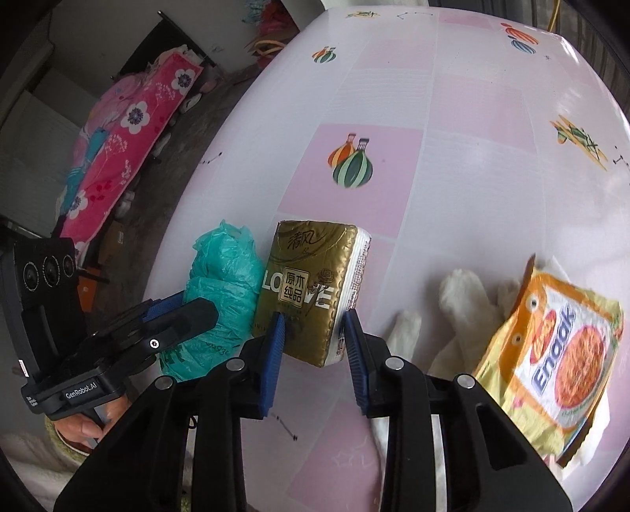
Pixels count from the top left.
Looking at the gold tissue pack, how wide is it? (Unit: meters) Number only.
0.053

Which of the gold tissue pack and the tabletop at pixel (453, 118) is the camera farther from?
tabletop

